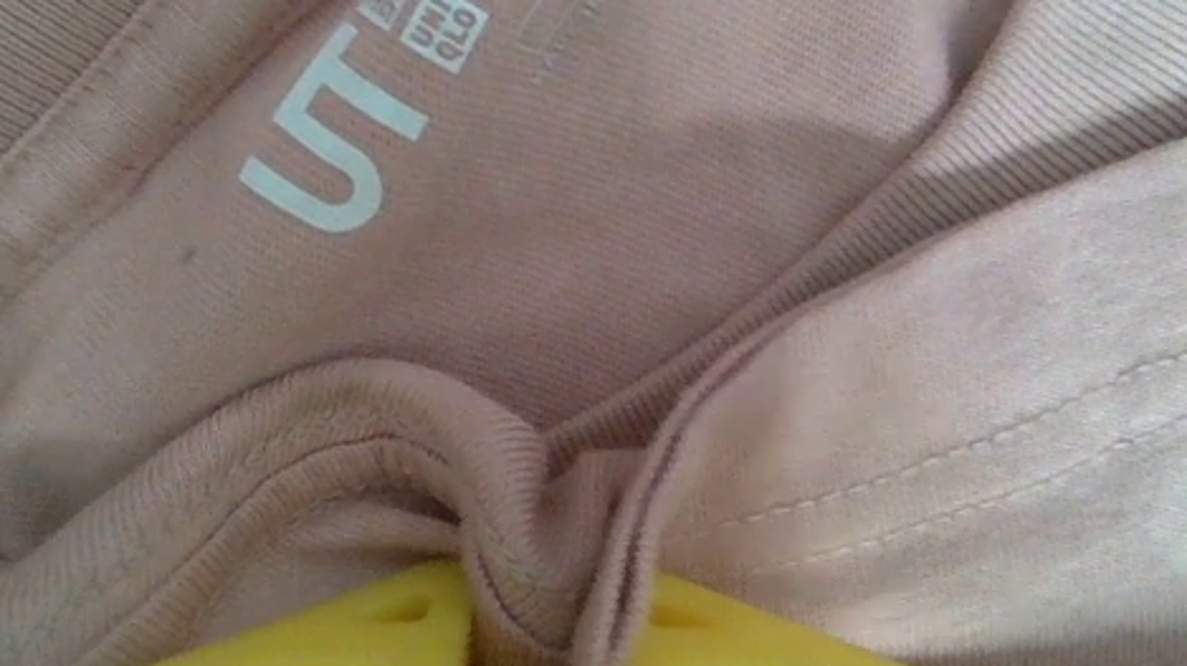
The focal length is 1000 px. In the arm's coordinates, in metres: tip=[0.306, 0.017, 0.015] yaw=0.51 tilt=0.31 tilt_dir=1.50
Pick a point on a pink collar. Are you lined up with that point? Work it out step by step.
Pink collar: at (497, 492)
Where the gripper would land: (538, 610)
Gap right in the image: about -0.005 m
Gap up in the image: about 0.015 m
Image right, in the arm's axes = (cos(yaw), sin(yaw)) = (cos(0.51), sin(0.51)) = (0.873, 0.488)
Image up, in the arm's axes = (-sin(yaw), cos(yaw)) = (-0.488, 0.873)
Move = gap right * image right + gap up * image up = -0.005 * (0.873, 0.488) + 0.015 * (-0.488, 0.873) = (-0.012, 0.011) m
Target = tip + move = (0.306, 0.017) + (-0.012, 0.011) = (0.294, 0.028) m
Distance to move = sqrt((-0.012)^2 + 0.011^2) = 0.016 m
Lined up (within 0.02 m)? 0.016 < 0.02, so yes
